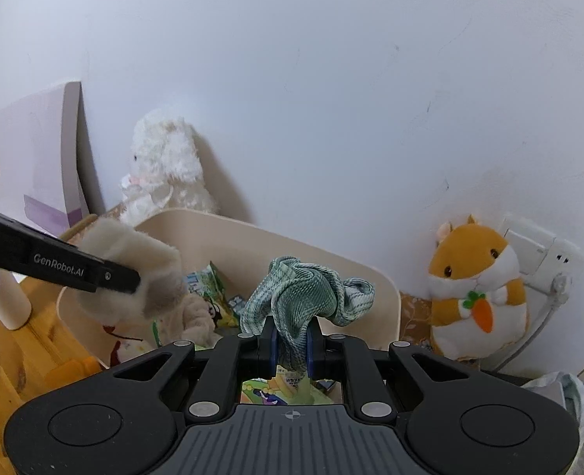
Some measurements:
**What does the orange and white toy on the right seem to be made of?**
It seems to be made of soft plush fabric.

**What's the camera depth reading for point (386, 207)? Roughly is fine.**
36 cm

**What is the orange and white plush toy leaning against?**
The white wall

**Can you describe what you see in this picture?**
A beige bin of colourful items sits on a table by a white wall, with a plush animal holding a carrot to its right, a striped green fabric item in front of the bin, and black gripper parts at the left and bottom.

